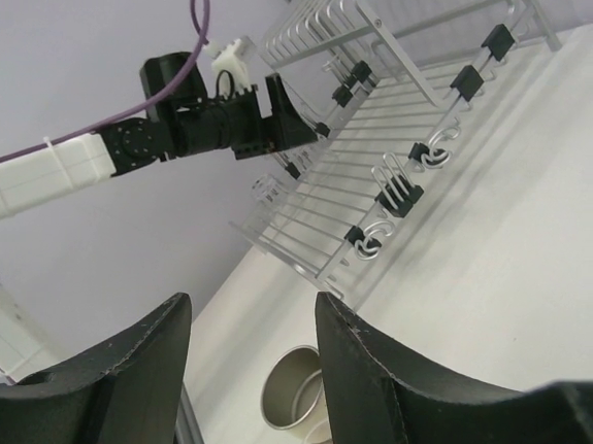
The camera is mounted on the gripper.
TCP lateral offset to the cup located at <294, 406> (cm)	right by 3
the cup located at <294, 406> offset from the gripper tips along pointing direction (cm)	5
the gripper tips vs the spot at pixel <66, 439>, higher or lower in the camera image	higher
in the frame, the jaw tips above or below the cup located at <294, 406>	above
